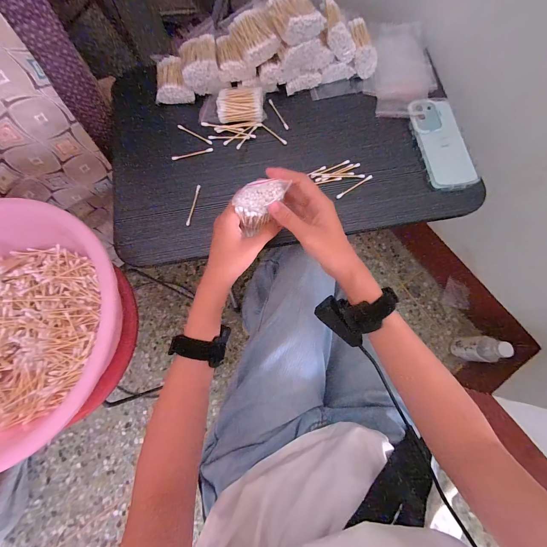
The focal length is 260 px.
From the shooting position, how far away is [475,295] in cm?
74.8

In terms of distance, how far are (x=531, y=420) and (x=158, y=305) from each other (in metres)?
1.009

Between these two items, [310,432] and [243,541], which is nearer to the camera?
[243,541]

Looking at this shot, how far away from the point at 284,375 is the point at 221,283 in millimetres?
175

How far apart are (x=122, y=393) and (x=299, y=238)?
2.752 feet

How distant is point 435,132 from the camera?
434mm

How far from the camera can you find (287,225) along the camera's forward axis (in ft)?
0.968

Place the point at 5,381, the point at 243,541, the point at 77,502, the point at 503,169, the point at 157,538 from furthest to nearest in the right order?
1. the point at 77,502
2. the point at 503,169
3. the point at 5,381
4. the point at 243,541
5. the point at 157,538

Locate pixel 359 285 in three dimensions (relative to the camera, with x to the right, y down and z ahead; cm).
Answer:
(9.6, 1.3, 29.5)

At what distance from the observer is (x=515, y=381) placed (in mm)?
606

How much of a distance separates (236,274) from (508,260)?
67.2 cm

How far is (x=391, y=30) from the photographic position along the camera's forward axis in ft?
1.609

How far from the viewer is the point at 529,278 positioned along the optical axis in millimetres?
595

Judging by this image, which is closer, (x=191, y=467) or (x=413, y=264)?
(x=191, y=467)

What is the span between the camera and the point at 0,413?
36.7 centimetres

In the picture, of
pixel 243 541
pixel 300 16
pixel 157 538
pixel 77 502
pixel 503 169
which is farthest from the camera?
pixel 77 502

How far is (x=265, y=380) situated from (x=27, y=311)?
376 millimetres

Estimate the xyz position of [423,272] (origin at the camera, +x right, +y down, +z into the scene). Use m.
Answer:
(0.496, -0.004, 0.873)

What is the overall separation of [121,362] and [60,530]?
698 millimetres

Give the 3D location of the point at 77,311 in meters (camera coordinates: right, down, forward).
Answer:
(-0.324, 0.063, 0.437)

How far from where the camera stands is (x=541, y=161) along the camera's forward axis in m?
0.499

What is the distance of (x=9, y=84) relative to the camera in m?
0.348

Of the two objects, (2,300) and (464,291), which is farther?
(464,291)
